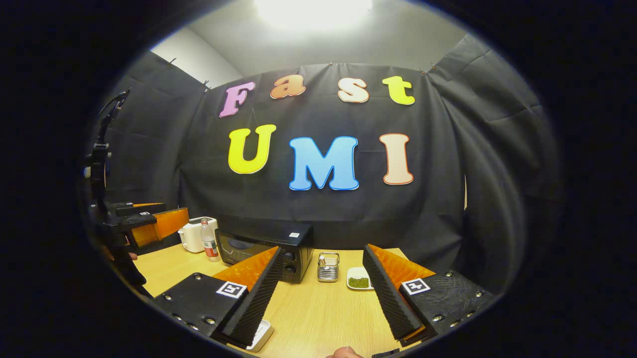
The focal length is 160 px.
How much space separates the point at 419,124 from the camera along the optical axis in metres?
0.745

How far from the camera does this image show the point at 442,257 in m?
0.607

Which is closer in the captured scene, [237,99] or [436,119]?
[436,119]

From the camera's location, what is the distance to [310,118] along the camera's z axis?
0.831m

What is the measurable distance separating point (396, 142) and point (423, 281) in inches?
32.94

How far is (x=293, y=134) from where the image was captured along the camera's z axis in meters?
0.834

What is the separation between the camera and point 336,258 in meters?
0.525

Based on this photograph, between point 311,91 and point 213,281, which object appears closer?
point 213,281

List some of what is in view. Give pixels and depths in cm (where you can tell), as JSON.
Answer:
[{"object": "oven", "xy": [268, 246]}, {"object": "small metal basket", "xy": [328, 267], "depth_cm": 48.8}, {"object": "clear bottle", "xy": [210, 241]}]

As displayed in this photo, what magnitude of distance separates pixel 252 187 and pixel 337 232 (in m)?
0.536

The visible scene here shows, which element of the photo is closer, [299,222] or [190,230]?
[190,230]

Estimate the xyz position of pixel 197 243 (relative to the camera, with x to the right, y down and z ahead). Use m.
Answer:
(-0.578, 0.329, 0.538)

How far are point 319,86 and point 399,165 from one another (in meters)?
0.735

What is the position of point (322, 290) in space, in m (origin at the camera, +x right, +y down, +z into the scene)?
(0.007, 0.387, 0.400)

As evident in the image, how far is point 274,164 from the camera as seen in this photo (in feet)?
2.737

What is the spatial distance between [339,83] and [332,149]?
21.53 inches

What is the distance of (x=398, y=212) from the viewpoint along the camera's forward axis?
2.387 ft

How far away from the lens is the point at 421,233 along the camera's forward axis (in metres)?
0.685
